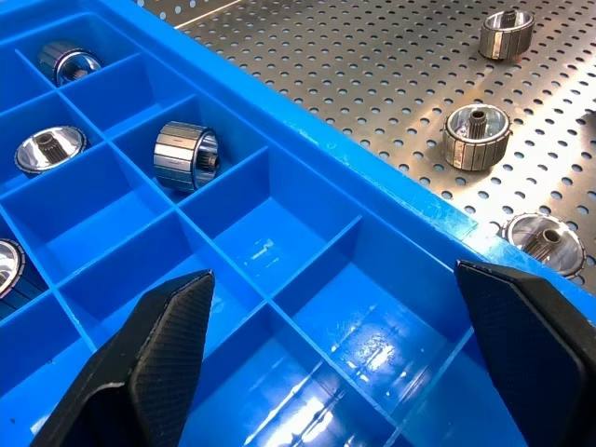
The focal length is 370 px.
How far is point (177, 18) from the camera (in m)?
0.381
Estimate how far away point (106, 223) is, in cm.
19.9
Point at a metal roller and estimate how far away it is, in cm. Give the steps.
Pixel: (506, 34)
Edge pixels: (481, 32), (530, 37)
Apparent size = √((530 − 481)² + (37 − 32)²) = 49 px
Real size ≈ 4.2 cm
Depth = focal length × real size ÷ apparent size = 370 × 4.2 ÷ 49 = 31.7 cm
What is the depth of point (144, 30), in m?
0.192
